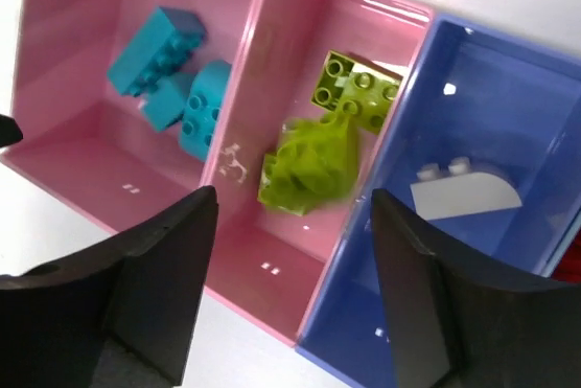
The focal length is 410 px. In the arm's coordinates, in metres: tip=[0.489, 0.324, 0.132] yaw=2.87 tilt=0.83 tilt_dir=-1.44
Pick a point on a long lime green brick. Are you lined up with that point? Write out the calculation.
Long lime green brick: at (314, 167)
Where the gripper would land if lowered vertically: (315, 184)
Offset right in the image ≈ 0.000 m
Offset up in the image ≈ 0.007 m
Image right, in the arm's axes = (cos(yaw), sin(yaw)) = (cos(2.87), sin(2.87)) = (-0.963, 0.268)
Image up, in the arm's axes = (-sin(yaw), cos(yaw)) = (-0.268, -0.963)
Move = offset right × image right + offset up × image up = 0.000 × (-0.963, 0.268) + 0.007 × (-0.268, -0.963) = (-0.002, -0.007) m
Goal = tip + move = (0.489, 0.324) + (-0.002, -0.007) = (0.487, 0.317) m
Length of the move = √((-0.002)² + (-0.007)²) = 0.007 m
Lined up (within 0.02 m)? 0.007 < 0.02, so yes
